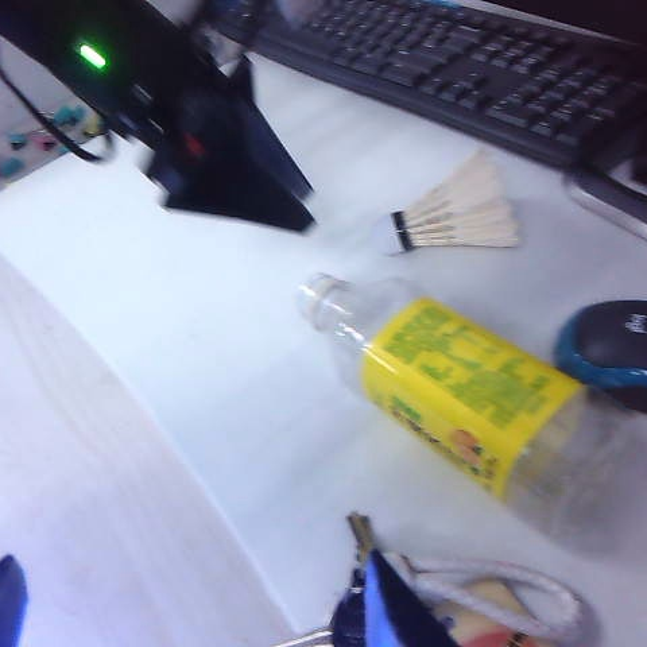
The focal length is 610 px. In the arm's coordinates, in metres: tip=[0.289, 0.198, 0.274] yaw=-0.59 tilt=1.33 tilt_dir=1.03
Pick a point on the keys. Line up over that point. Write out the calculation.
Keys: at (352, 615)
Spot straight below the gripper: below the image
Gap right in the image ≈ 0.015 m
Gap up in the image ≈ 0.052 m
Image right, in the arm's axes = (cos(yaw), sin(yaw)) = (cos(-0.59), sin(-0.59)) = (0.831, -0.556)
Image up, in the arm's axes = (-sin(yaw), cos(yaw)) = (0.556, 0.831)
Move = gap right × image right + gap up × image up = 0.015 × (0.831, -0.556) + 0.052 × (0.556, 0.831) = (0.041, 0.035) m
New position = tip + move = (0.289, 0.198) + (0.041, 0.035) = (0.330, 0.233) m
Distance to move = √(0.041² + 0.035²) = 0.054 m
Lined up already (within 0.02 m)? 0.054 ≥ 0.02, so no
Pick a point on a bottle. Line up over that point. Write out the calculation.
Bottle: at (464, 384)
Spot straight below the gripper: below the image
Gap right in the image ≈ 0.074 m
Gap up in the image ≈ 0.131 m
Image right, in the arm's axes = (cos(yaw), sin(yaw)) = (cos(-0.59), sin(-0.59)) = (0.831, -0.556)
Image up, in the arm's axes = (-sin(yaw), cos(yaw)) = (0.556, 0.831)
Move = gap right × image right + gap up × image up = 0.074 × (0.831, -0.556) + 0.131 × (0.556, 0.831) = (0.134, 0.068) m
New position = tip + move = (0.289, 0.198) + (0.134, 0.068) = (0.423, 0.266) m
Distance to move = √(0.134² + 0.068²) = 0.150 m
Lined up already (within 0.02 m)? 0.150 ≥ 0.02, so no
